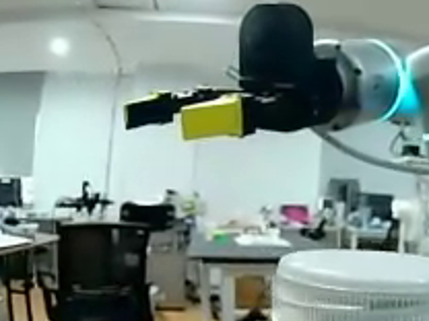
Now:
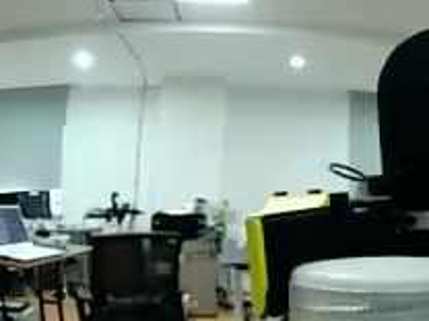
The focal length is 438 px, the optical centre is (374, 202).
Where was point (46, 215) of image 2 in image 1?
[17, 203]
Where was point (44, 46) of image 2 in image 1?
[21, 31]
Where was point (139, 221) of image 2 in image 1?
[109, 211]
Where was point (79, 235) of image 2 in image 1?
[48, 224]
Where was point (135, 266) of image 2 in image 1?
[103, 257]
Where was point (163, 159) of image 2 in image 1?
[135, 149]
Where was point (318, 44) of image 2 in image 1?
hidden
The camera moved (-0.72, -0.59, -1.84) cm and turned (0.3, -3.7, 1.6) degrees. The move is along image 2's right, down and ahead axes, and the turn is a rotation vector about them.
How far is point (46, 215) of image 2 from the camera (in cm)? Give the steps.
In image 1: (17, 203)
Lens distortion: too large to triangulate
Depth by eye ≈ 295.9 cm
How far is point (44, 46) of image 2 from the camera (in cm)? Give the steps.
In image 1: (21, 31)
Lens distortion: too large to triangulate
Depth by eye ≈ 236.3 cm
